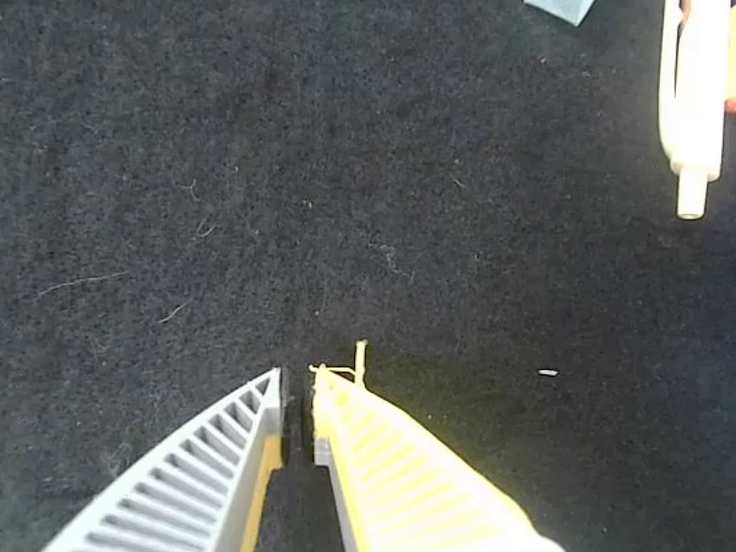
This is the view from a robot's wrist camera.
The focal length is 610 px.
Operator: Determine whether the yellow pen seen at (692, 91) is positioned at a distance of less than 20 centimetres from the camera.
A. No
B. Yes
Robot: B
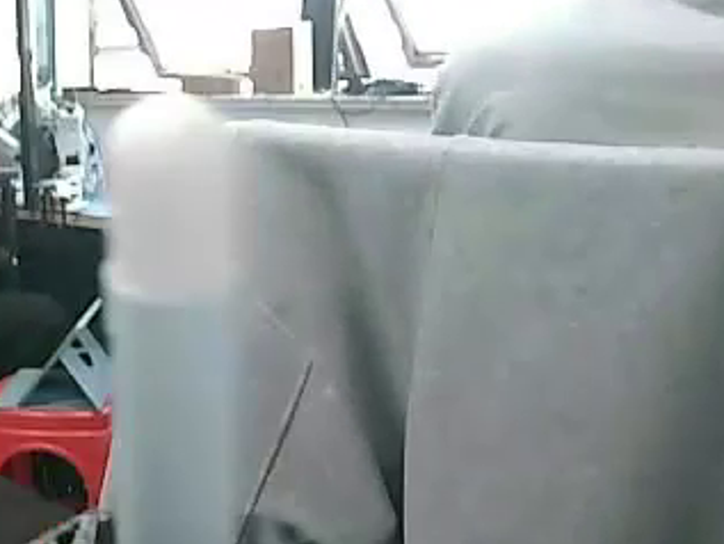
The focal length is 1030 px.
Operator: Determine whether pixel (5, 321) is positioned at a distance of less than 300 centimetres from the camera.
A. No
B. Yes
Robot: B
